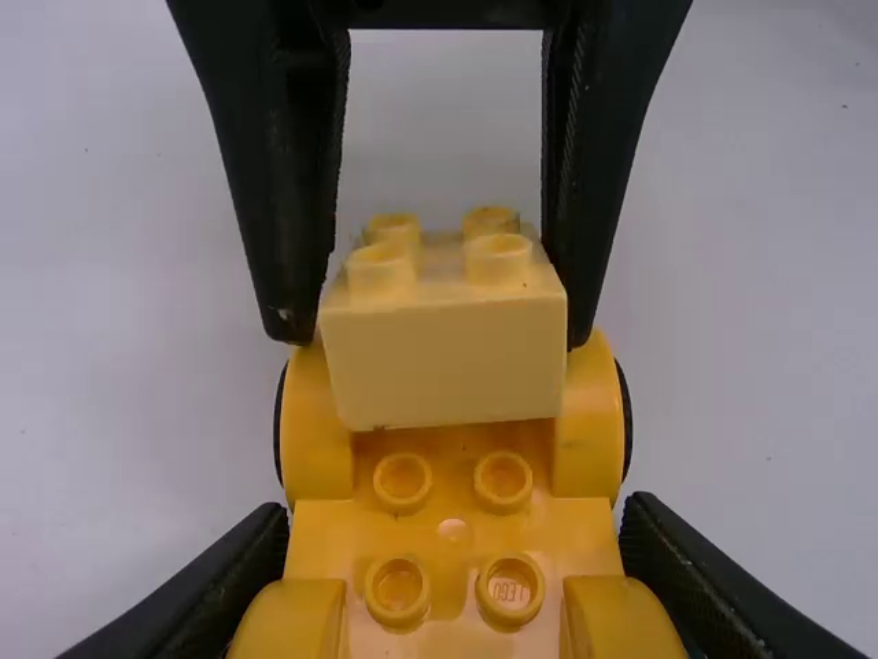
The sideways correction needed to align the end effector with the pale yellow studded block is 1 millimeter left.
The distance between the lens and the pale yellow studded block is 75 millimeters.
